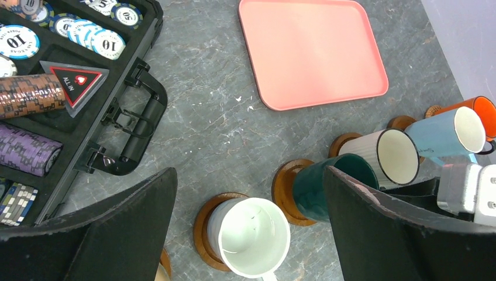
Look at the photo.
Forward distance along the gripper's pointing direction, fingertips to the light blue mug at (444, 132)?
0.207m
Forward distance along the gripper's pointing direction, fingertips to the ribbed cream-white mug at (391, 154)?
0.152m
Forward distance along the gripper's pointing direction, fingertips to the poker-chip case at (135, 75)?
0.197m
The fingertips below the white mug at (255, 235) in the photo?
no
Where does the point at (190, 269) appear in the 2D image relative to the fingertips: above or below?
below
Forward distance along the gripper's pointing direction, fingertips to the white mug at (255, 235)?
0.048m
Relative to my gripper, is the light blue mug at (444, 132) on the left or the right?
right
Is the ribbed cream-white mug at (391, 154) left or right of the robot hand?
right
